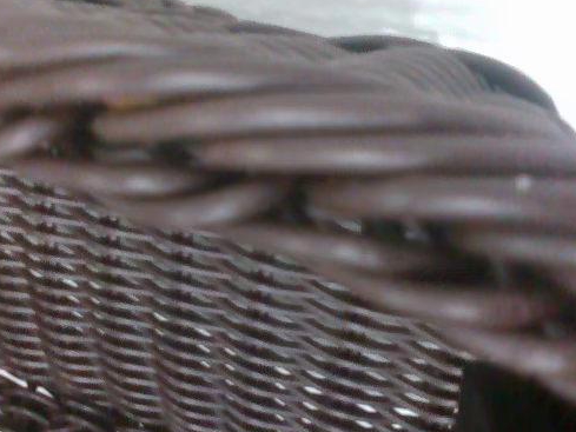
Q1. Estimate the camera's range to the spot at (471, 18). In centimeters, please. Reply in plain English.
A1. The spot at (471, 18) is at a depth of 19.4cm.

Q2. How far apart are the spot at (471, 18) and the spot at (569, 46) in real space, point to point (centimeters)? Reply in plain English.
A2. The spot at (471, 18) and the spot at (569, 46) sit about 2.5cm from each other.

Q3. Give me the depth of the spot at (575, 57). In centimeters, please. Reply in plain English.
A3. The spot at (575, 57) appears at a camera distance of 18.7cm.

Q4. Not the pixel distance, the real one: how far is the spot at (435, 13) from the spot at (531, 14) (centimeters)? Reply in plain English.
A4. The direct distance between the spot at (435, 13) and the spot at (531, 14) works out to 2.4cm.

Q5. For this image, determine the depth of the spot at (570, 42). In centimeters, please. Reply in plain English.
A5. Measured from the camera, the spot at (570, 42) is 18.7cm away.

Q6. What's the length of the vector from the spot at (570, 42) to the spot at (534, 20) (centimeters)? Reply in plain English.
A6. The distance of the spot at (570, 42) from the spot at (534, 20) is about 1.1cm.

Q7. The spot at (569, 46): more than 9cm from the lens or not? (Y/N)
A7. Y

